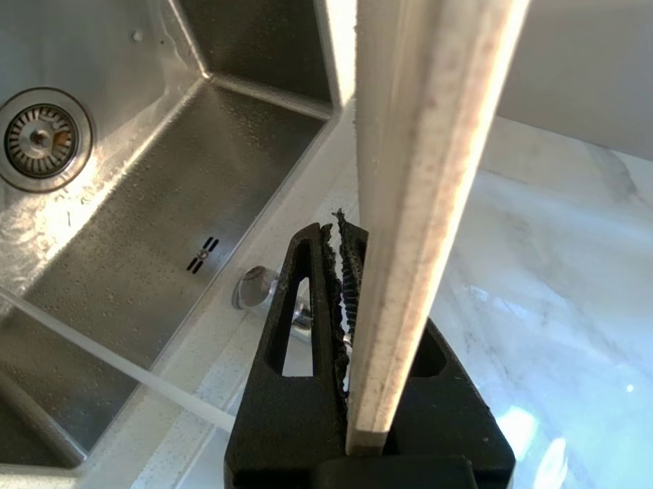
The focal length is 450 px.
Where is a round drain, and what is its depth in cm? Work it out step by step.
Position in the image: (39, 131)
Opposite edges: (40, 88), (40, 191)
Size in the image = 191 - 88 = 103 px
Physical size ≈ 11.2 cm
Depth = focal length × physical size / size in the image = 450 × 11.2 / 103 = 48.9 cm
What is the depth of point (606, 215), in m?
0.571
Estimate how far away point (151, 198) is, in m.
0.574
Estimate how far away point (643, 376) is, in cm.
47.5
